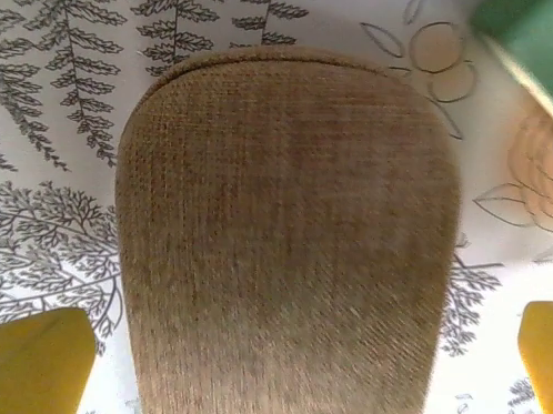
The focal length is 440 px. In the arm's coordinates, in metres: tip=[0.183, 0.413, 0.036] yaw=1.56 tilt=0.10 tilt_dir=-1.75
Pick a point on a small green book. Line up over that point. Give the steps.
Small green book: at (541, 21)
Where the gripper would land: (307, 324)
Error right in the image ≈ 0.036 m
Error up in the image ≈ 0.062 m
Image right, in the arm's axes = (cos(yaw), sin(yaw)) = (cos(1.56), sin(1.56)) = (0.011, 1.000)
Image up, in the arm's axes = (-sin(yaw), cos(yaw)) = (-1.000, 0.011)
Move = error right * image right + error up * image up = 0.036 * (0.011, 1.000) + 0.062 * (-1.000, 0.011) = (-0.062, 0.037) m
Goal = tip + move = (0.183, 0.413) + (-0.062, 0.037) = (0.121, 0.450) m
Distance to move = sqrt((-0.062)^2 + 0.037^2) = 0.072 m
Lined up before moving (within 0.02 m)? 0.072 >= 0.02, so no
